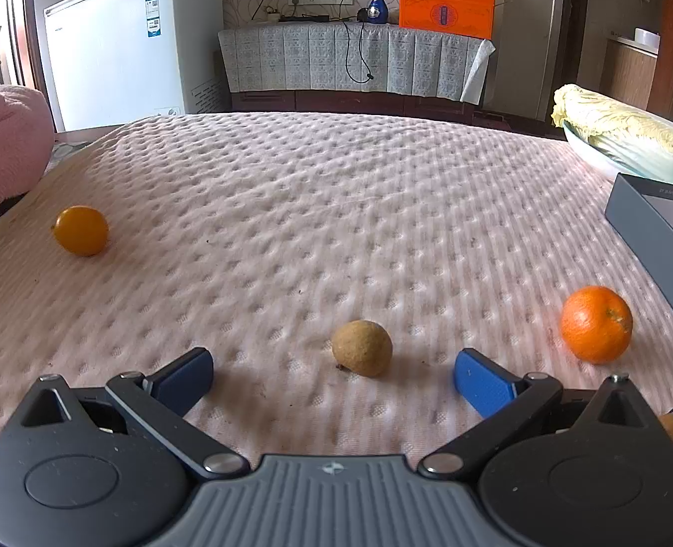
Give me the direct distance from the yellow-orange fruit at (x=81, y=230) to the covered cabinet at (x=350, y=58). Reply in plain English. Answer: The real-world distance between the yellow-orange fruit at (x=81, y=230) and the covered cabinet at (x=350, y=58) is approximately 1541 millimetres.
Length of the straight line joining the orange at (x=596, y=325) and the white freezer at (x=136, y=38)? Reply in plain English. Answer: The direct distance between the orange at (x=596, y=325) and the white freezer at (x=136, y=38) works out to 1810 millimetres.
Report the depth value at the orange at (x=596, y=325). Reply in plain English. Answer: The camera is separated from the orange at (x=596, y=325) by 142 millimetres.
